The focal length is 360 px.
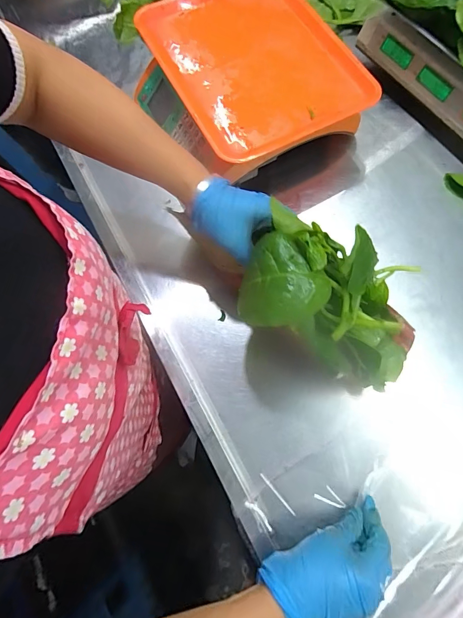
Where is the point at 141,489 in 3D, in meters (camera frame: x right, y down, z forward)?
(-0.251, 0.503, 1.146)

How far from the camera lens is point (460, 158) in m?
0.51

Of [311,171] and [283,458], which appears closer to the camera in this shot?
[283,458]

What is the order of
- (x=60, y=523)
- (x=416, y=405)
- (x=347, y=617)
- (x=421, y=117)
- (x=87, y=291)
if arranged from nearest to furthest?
(x=87, y=291)
(x=60, y=523)
(x=347, y=617)
(x=416, y=405)
(x=421, y=117)

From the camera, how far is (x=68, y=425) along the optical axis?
230 millimetres

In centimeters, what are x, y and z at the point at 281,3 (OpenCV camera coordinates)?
(7.4, -45.5, 46.4)

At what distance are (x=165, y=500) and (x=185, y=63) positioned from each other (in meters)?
1.10

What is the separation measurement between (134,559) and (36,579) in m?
0.22

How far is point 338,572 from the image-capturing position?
1.134 feet

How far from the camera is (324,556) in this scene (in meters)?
0.36

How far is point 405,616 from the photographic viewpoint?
403mm

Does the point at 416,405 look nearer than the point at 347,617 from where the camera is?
No

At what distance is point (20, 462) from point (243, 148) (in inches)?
14.27

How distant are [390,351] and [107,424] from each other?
30.5 cm

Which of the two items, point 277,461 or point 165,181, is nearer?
point 165,181

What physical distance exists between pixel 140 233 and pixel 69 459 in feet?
1.13

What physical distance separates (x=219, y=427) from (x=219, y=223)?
24.6 cm

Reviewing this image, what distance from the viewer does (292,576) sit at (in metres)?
0.34

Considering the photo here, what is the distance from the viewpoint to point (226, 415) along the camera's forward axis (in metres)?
0.46

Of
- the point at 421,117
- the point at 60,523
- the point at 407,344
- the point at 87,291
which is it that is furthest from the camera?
the point at 421,117

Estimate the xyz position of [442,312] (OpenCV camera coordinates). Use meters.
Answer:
(0.291, 0.002, 0.469)

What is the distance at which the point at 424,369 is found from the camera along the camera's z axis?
0.46m

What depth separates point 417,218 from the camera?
49.9 centimetres
